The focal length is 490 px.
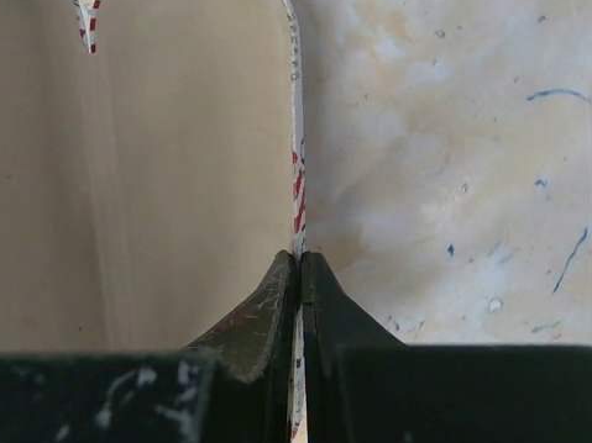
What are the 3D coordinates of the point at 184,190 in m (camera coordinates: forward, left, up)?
(0.164, 0.037, 0.010)

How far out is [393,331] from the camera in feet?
0.574

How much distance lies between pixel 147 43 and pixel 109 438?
141mm

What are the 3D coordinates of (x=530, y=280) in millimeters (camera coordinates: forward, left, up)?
(161, -79, -20)

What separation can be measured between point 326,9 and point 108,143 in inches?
3.27

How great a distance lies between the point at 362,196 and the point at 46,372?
132mm

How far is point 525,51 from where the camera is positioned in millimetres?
137

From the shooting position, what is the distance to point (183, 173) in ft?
0.530

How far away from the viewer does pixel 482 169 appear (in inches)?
5.92

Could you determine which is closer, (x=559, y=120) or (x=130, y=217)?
(x=559, y=120)

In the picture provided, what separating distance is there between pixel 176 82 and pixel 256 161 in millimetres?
35

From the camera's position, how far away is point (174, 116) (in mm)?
156

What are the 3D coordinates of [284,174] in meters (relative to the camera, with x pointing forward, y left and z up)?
(0.156, 0.003, 0.015)

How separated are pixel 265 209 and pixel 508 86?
85mm

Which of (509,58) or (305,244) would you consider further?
(305,244)

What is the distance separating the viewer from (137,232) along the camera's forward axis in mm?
170

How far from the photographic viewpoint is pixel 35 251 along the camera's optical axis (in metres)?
0.147

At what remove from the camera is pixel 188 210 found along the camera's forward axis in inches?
6.51

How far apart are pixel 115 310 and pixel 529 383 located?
0.164 m

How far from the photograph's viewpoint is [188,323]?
0.179 m

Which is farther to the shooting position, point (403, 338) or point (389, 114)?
point (403, 338)
